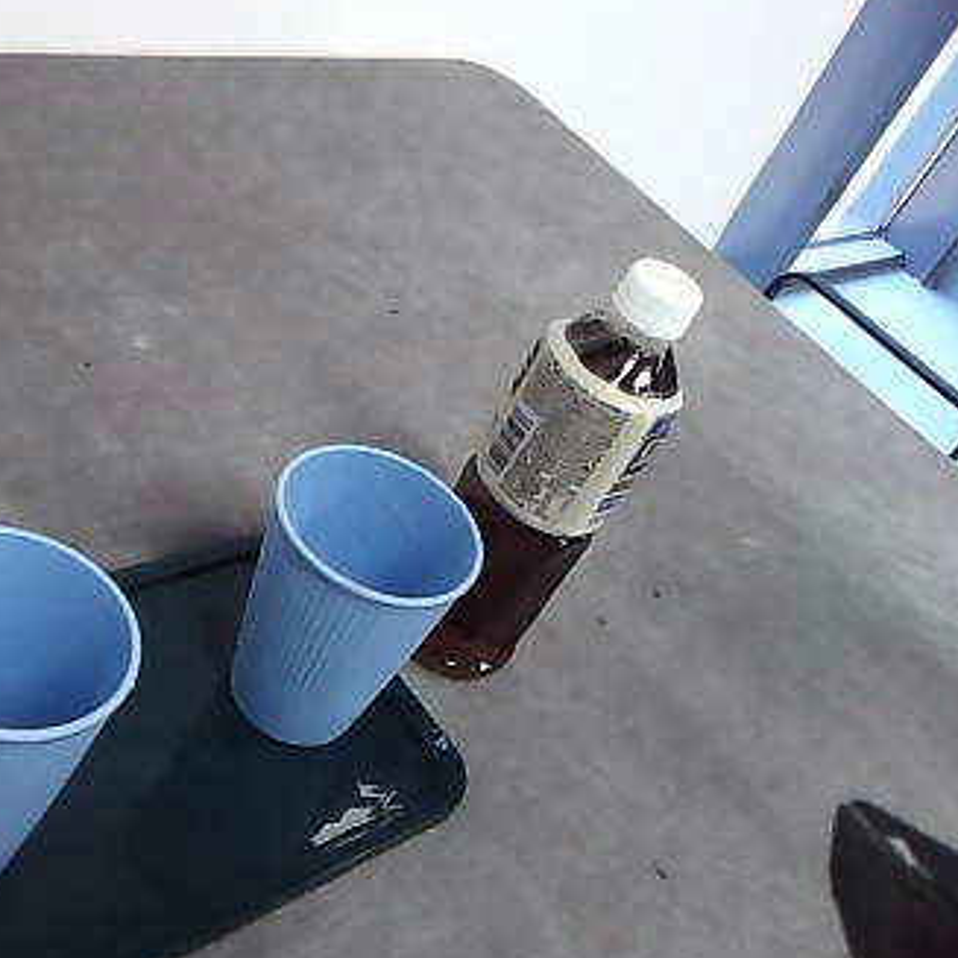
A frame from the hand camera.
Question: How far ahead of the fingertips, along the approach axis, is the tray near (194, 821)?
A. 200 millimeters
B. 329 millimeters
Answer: B.

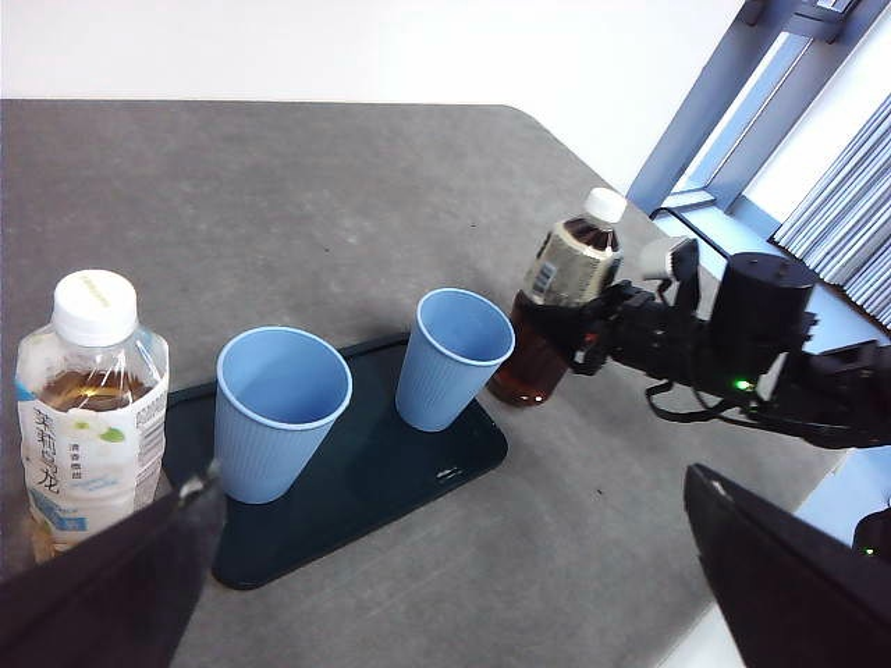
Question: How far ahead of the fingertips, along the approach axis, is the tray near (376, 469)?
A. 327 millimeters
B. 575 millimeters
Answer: A.

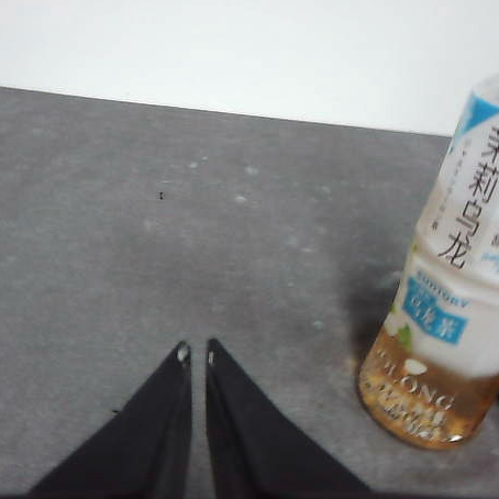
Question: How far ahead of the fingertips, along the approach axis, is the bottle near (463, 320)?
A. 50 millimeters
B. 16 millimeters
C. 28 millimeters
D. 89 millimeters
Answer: D.

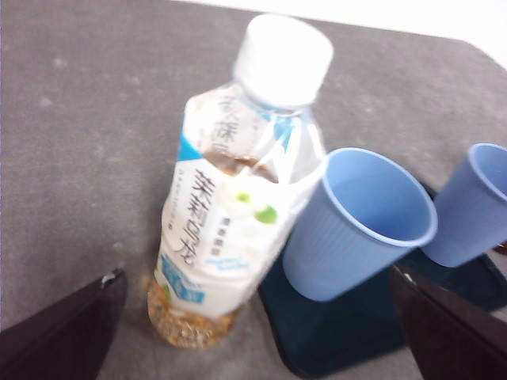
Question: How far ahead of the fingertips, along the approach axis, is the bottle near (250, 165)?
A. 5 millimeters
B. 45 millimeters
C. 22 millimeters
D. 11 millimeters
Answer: C.

